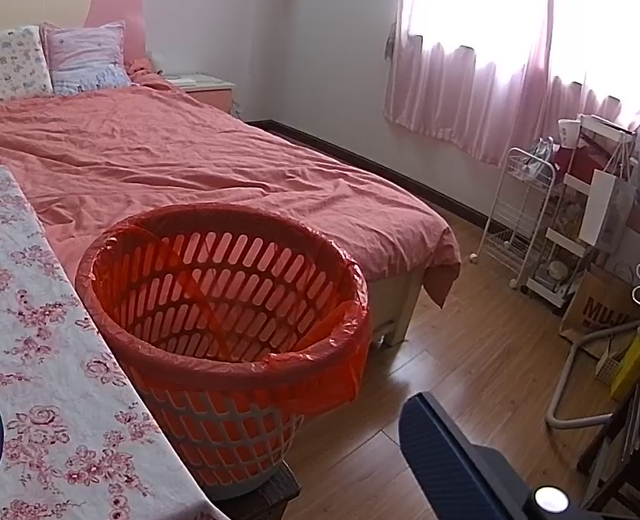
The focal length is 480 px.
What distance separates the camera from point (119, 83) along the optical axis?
210.6 cm

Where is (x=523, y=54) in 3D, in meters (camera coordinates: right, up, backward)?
(1.056, 0.980, -2.067)

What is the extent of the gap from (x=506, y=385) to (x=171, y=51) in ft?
8.251

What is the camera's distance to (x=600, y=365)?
1579 mm

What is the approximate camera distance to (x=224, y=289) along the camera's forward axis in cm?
59.3

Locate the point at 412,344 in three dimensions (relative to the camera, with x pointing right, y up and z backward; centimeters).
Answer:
(31.7, -27.7, -158.1)

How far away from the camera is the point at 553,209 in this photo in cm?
195.0

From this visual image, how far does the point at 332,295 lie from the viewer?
0.512 meters

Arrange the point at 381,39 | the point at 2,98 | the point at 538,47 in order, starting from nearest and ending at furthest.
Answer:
1. the point at 2,98
2. the point at 538,47
3. the point at 381,39

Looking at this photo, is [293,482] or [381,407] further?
[381,407]

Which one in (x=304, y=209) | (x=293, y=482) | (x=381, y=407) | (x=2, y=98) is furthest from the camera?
(x=2, y=98)

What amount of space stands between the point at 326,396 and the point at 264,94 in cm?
320.6

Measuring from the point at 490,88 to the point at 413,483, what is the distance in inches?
75.41

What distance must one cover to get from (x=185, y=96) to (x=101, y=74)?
470 millimetres

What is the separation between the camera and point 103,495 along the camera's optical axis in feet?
0.706

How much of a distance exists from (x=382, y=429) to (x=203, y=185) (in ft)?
2.668

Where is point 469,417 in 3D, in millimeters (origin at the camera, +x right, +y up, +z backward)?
(464, -453, -1329)

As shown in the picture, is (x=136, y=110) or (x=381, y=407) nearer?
(x=381, y=407)

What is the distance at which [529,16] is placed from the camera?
1.963 meters

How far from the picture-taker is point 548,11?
6.044ft

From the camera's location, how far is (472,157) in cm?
248.5

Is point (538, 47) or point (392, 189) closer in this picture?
point (392, 189)

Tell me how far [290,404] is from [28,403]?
0.207 metres
